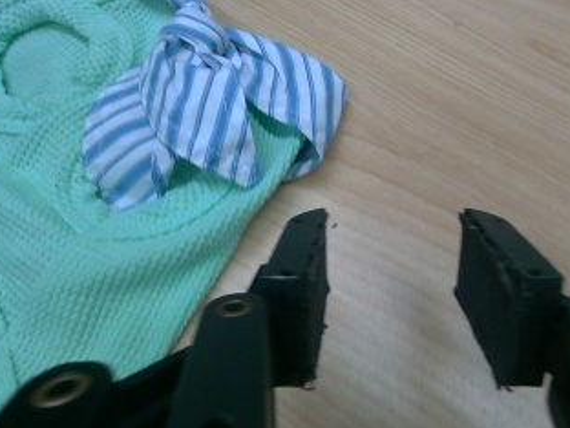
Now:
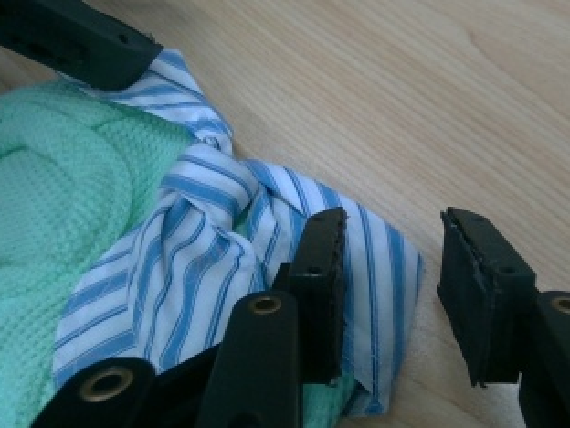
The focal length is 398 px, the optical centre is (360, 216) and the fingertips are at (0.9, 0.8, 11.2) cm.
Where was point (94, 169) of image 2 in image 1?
[102, 29]
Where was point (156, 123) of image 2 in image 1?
[147, 1]
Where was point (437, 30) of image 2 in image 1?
out of view
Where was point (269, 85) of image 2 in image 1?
out of view
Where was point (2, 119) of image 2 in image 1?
[25, 0]
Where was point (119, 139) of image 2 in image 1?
[118, 14]
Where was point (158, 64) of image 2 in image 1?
out of view
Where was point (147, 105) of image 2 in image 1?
out of view
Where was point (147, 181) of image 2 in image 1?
[143, 42]
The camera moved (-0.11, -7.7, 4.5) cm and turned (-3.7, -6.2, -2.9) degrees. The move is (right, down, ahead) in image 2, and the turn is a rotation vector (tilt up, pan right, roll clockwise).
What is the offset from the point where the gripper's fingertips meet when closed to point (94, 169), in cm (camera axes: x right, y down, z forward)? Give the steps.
In image 1: (102, 29)
Lens distortion: small
With the camera's turn undone = (102, 29) rotated by (3.7, 6.2, 2.9) degrees = (162, -2)
Shift in y = -2 - 169 = -171 px
Pixels from centre = -2 - 216 = -218 px
Depth = (focal length × move down - pixels from centre × move ahead) / shift = (398 × (-7.7) - (-218) × 4.5) / (-171) = (-3064.6 - (-981)) / (-171) = -2083.6 / (-171) = 12.2 cm
Right of the camera = (x - centre x) × depth / focal length = (94 - 360) × 12.2 / 398 = -8.2 cm
Down from the camera = (y - centre y) × depth / focal length = (169 - 216) × 12.2 / 398 = -1.4 cm
From the fingertips = (right, down, depth) - fingertips = (-8.2, -1.4, 12.2) - (0.9, 0.8, 11.2) = (-9.1, -2.2, 1.0) cm
Between the fingers? no
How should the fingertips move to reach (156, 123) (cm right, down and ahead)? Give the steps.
In image 1: (147, 1)
Lens distortion: small
With the camera's turn undone = (147, 1) rotated by (3.7, 6.2, 2.9) degrees = (204, -31)
Shift in y = -31 - 123 = -154 px
Pixels from centre = -31 - 216 = -247 px
Depth = (focal length × move down - pixels from centre × move ahead) / shift = (398 × (-7.7) - (-247) × 4.5) / (-154) = (-3064.6 - (-1111.5)) / (-154) = -1953.1 / (-154) = 12.7 cm
Right of the camera = (x - centre x) × depth / focal length = (156 - 360) × 12.7 / 398 = -6.5 cm
Down from the camera = (y - centre y) × depth / focal length = (123 - 216) × 12.7 / 398 = -3.0 cm
From the fingertips = (right, down, depth) - fingertips = (-6.5, -3.0, 12.7) - (0.9, 0.8, 11.2) = (-7.4, -3.8, 1.5) cm
Between the fingers? no
